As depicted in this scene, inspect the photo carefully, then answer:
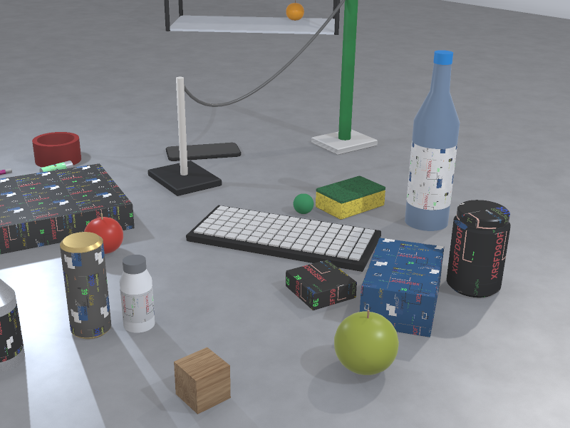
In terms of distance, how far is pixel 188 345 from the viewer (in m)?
0.955

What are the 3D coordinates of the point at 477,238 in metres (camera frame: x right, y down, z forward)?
(0.270, 0.034, 1.031)

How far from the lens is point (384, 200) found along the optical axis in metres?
1.366

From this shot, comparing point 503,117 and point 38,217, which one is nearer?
point 38,217

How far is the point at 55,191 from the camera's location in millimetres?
1291

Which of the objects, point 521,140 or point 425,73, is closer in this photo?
point 521,140

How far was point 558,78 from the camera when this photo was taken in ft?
7.462

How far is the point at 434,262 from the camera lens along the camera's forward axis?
3.407 feet

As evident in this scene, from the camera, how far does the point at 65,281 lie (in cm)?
93.7

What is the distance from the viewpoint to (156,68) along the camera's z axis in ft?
7.600

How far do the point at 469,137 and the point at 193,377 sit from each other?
113.0 centimetres

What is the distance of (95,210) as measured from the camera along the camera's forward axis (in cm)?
122.2

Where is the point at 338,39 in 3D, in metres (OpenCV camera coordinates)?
(0.203, -0.657, 2.777)

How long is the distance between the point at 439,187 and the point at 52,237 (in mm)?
648

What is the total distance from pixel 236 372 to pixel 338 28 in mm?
2166

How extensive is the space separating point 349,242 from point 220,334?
310mm

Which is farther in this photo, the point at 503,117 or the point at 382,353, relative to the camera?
the point at 503,117
